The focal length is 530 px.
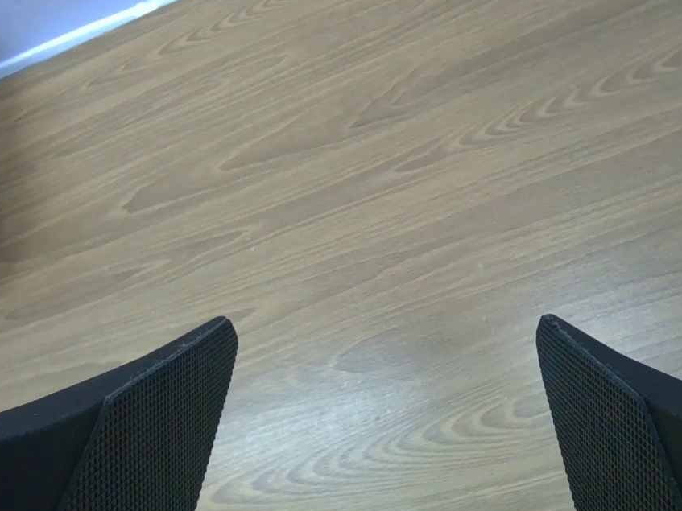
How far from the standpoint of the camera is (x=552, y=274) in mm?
366

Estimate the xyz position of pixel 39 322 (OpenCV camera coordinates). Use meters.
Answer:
(-0.284, 0.064, 0.531)

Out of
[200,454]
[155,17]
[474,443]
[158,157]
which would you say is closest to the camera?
[200,454]

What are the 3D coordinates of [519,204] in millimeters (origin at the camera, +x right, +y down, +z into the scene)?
(137, -39, 390)

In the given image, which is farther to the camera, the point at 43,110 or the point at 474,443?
the point at 43,110

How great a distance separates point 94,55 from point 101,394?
0.63 metres

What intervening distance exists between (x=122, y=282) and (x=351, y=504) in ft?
0.95

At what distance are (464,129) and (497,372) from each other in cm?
20.0

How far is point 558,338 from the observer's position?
125 mm

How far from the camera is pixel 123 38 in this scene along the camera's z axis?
621mm

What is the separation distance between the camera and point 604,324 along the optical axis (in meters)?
0.34

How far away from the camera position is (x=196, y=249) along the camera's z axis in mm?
490

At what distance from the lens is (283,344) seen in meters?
0.43

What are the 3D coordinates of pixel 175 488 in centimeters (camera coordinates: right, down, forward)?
(-3.5, 5.0, 11.6)

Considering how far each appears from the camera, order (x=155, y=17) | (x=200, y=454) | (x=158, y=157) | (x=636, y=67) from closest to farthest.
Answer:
1. (x=200, y=454)
2. (x=636, y=67)
3. (x=158, y=157)
4. (x=155, y=17)

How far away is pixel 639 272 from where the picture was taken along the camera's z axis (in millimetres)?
343

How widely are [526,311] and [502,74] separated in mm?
204

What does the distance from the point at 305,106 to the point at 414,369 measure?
0.26 m

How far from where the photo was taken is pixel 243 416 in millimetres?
422

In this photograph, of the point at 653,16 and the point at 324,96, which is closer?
the point at 653,16

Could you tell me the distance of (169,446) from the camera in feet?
0.37

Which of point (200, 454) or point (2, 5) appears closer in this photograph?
point (200, 454)

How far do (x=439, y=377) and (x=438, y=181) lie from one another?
0.512 ft
